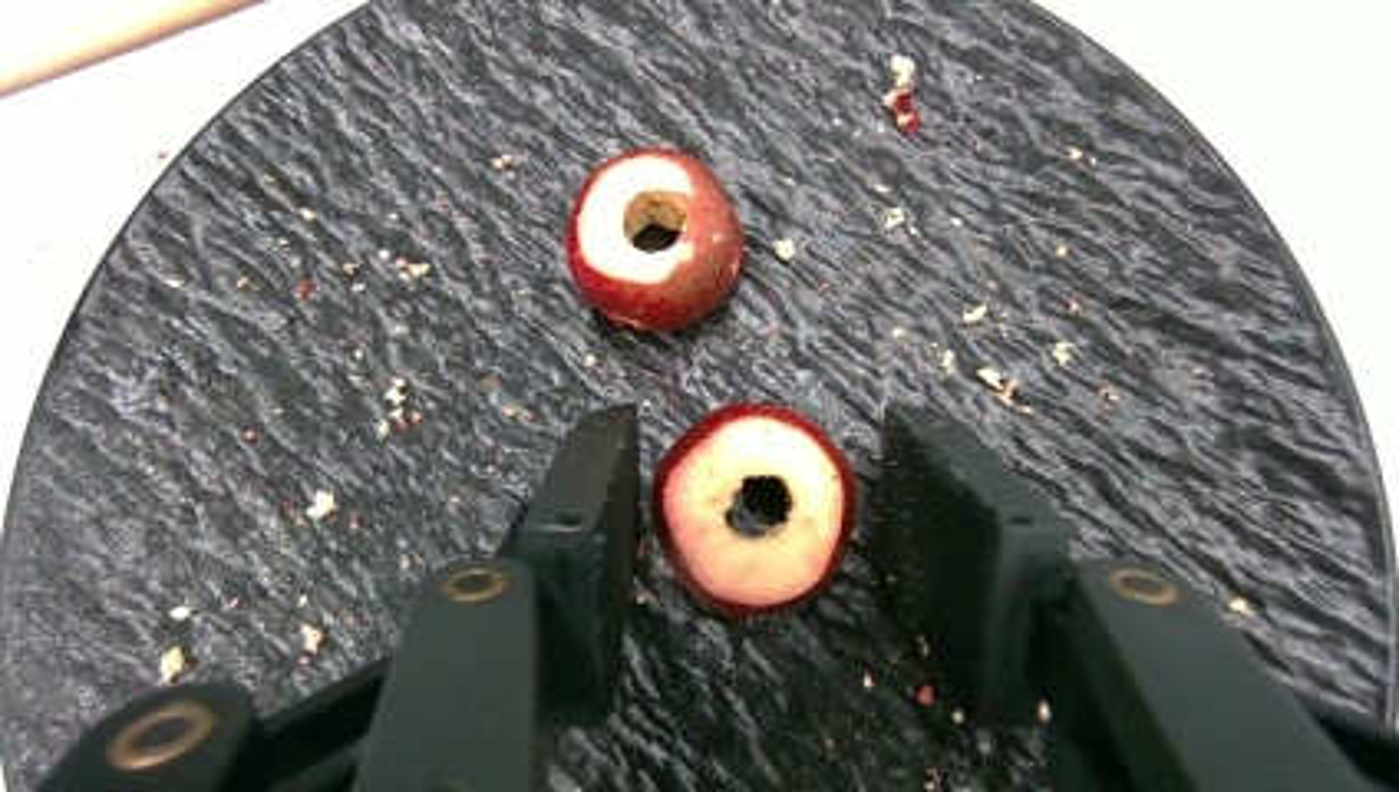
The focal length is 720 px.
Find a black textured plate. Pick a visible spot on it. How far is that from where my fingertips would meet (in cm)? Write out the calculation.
Where the fingertips would meet: pixel (754, 437), depth ≈ 11.2 cm
Black textured plate: pixel (1087, 222), depth ≈ 11.8 cm
Forward = object depth - fingertip depth = 11.8 - 11.2 = 0.6 cm
Right of the fingertips ≈ 5.5 cm
Down from the fingertips ≈ -3.5 cm
Straight-line distance = sqrt(forward^2 + right^2 + down^2) = sqrt(0.6^2 + 5.5^2 + (-3.5)^2) = 6.5 cm
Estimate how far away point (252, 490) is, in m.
0.125
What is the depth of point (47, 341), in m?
0.150
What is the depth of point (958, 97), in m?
0.124
